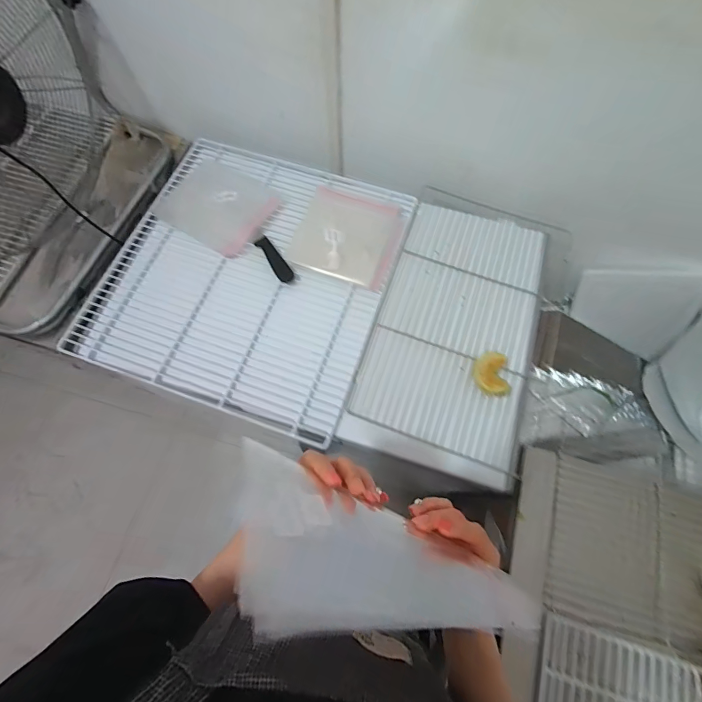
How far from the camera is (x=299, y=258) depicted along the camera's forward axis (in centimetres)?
73.4

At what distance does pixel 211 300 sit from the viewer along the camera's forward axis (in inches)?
28.18

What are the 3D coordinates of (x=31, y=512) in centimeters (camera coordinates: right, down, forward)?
(-108.2, 54.7, 127.2)

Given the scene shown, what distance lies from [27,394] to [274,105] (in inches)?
55.64

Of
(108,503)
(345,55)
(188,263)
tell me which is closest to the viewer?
(345,55)

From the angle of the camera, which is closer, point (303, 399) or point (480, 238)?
point (303, 399)

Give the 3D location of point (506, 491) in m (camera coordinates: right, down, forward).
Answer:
(0.251, 0.226, 0.605)

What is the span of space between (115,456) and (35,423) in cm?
29.7

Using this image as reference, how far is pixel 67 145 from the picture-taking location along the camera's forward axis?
76.3cm

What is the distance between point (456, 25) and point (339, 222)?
1.154 ft

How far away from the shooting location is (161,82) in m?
0.812

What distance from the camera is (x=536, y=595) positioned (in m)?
0.606

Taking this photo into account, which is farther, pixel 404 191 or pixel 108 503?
pixel 108 503

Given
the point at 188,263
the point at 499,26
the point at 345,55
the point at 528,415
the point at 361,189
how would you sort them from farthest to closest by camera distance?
1. the point at 528,415
2. the point at 361,189
3. the point at 188,263
4. the point at 345,55
5. the point at 499,26

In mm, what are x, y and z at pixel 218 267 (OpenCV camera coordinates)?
(-259, -163, 734)

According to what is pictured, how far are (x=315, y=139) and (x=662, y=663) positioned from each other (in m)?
1.079

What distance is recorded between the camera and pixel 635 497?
2.106 feet

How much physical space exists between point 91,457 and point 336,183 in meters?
1.304

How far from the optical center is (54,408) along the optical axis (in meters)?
1.370

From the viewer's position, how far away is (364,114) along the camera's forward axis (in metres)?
0.708

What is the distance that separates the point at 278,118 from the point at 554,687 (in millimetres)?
1107

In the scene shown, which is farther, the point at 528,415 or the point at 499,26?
the point at 528,415

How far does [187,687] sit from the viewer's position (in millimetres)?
229
